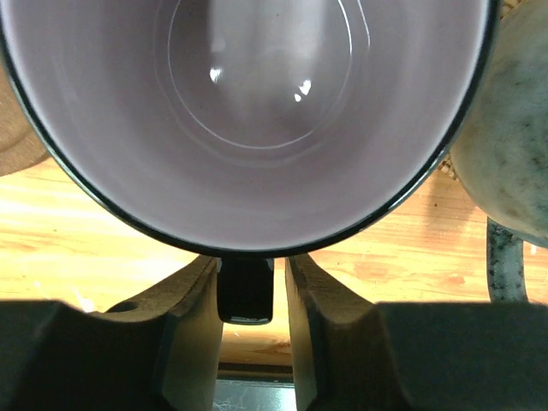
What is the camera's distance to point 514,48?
9.6cm

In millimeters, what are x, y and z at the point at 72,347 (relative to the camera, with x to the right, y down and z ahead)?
(-24, 17, 39)

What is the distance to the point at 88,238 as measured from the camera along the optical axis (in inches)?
6.93

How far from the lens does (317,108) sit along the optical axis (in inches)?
4.83

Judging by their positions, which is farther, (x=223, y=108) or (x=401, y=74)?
(x=223, y=108)

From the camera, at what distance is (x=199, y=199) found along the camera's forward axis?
0.078m

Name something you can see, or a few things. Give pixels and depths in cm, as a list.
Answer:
- pale purple cup (257, 103): 12.7 cm
- grey cup (505, 145): 9.7 cm

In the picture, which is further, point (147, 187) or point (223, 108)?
point (223, 108)

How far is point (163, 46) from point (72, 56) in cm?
4.6

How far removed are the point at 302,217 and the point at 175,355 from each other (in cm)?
3.9

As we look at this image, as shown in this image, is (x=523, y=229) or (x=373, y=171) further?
(x=523, y=229)

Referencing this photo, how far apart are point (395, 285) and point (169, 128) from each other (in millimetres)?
150

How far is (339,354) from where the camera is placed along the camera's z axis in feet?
0.168

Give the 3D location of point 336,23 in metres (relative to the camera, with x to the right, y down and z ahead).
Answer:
(0.023, -0.063, 0.116)

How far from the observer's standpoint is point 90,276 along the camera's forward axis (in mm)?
184

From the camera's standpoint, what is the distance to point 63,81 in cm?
6.7

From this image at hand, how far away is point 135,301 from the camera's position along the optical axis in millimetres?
78

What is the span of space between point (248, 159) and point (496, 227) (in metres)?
0.111
